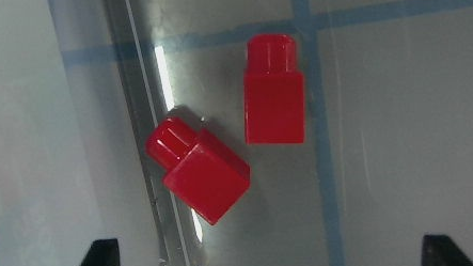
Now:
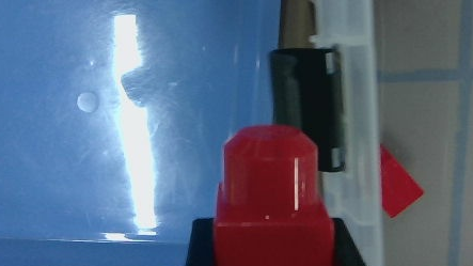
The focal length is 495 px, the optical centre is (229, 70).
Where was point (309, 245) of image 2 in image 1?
moved
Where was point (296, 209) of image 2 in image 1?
moved
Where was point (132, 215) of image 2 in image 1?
out of view
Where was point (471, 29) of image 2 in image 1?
out of view
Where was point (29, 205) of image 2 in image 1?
out of view
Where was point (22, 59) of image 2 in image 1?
out of view
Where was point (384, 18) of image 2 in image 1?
out of view
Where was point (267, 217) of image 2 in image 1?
moved
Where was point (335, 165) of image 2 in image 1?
out of view
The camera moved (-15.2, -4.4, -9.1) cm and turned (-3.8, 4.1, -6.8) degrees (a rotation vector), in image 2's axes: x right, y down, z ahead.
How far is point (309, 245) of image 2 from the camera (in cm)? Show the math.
Match in image 1: it moved, so can't triangulate
Depth: about 12.9 cm
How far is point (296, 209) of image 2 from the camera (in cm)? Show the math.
Match in image 1: it moved, so can't triangulate
Depth: about 13.5 cm
